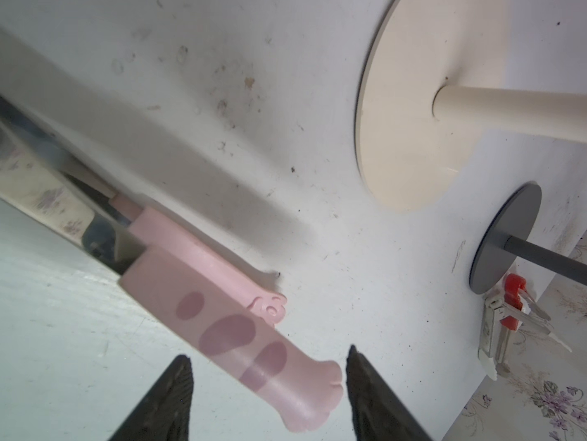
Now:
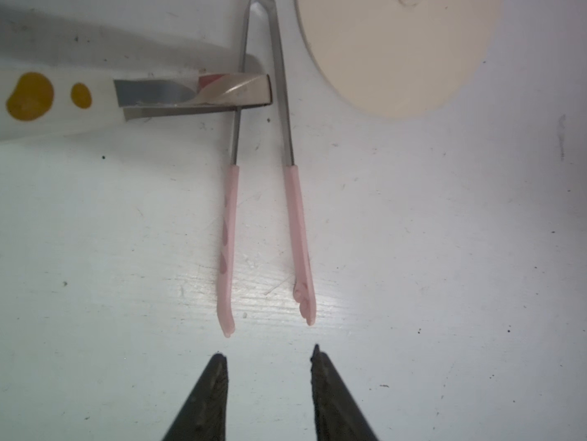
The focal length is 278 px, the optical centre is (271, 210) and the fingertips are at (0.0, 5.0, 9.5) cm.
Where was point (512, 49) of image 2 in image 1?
[463, 184]
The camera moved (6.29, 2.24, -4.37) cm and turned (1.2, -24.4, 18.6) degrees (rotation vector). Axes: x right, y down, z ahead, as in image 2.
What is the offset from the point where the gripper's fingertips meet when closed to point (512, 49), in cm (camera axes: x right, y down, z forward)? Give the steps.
Match in image 1: (463, 184)
Lens distortion: small
With the camera's turn undone = (463, 184) rotated by (-1.2, 24.4, -18.6) degrees = (693, 57)
Disparity in x = 693 − 512 = 181 px
Pixels from centre = 693 − 271 = 422 px
Depth = (focal length × move right − pixels from centre × move ahead) / disparity = (278 × 6.29 − 422 × (-4.37)) / 181 = (1748.62 − (-1844.14)) / 181 = 3592.76 / 181 = 19.8 cm
Right of the camera ≈ 17.2 cm
Down from the camera ≈ -10.7 cm
Offset = (right, down, depth) − fingertips = (17.2, -10.7, 19.8) − (0.0, 5.0, 9.5) = (17.2, -15.7, 10.3) cm
If I closed now, would that point be between the fingertips? no
